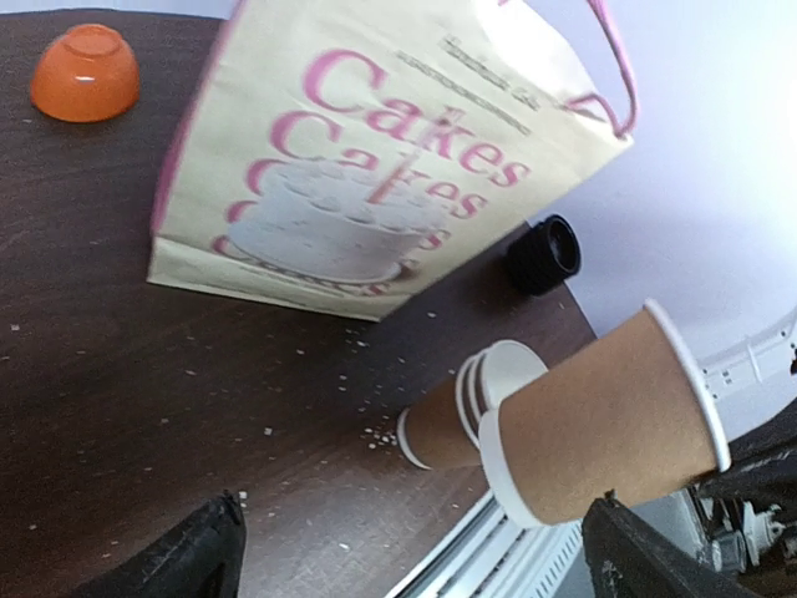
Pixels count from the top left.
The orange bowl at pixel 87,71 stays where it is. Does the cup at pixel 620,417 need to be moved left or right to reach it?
left

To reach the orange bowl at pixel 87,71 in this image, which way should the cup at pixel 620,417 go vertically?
up

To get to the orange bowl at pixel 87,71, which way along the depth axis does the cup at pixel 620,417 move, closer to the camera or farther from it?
farther

